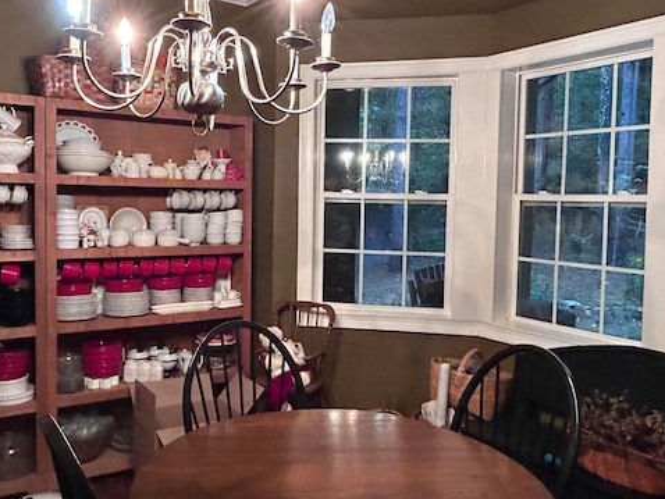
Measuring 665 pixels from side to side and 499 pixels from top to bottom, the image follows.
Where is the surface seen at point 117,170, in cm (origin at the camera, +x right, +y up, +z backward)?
(-105, 39, -282)

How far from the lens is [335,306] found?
330 centimetres

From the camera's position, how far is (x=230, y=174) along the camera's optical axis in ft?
10.4

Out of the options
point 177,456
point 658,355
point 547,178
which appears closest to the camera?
point 177,456

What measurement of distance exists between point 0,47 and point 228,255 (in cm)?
150

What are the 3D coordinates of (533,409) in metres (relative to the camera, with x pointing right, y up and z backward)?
(0.87, -0.70, -2.64)

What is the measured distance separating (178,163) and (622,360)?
234cm

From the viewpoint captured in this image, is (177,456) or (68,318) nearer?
(177,456)

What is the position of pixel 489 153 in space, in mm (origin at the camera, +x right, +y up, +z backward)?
(787, 486, -3014)

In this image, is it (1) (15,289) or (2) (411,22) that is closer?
(1) (15,289)

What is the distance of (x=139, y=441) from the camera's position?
280 centimetres

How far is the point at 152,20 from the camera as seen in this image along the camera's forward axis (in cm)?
309

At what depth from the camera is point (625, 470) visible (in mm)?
2147

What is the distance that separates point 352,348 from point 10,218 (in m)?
1.87

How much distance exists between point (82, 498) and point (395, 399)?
7.85ft

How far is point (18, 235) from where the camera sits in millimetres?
2573

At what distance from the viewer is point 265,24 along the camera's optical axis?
3.32 meters

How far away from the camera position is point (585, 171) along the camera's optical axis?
279cm

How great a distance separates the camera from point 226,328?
215cm

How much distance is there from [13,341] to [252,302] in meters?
1.27

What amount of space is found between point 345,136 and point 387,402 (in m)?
1.47

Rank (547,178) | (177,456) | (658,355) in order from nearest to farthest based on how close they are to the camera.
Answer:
(177,456)
(658,355)
(547,178)
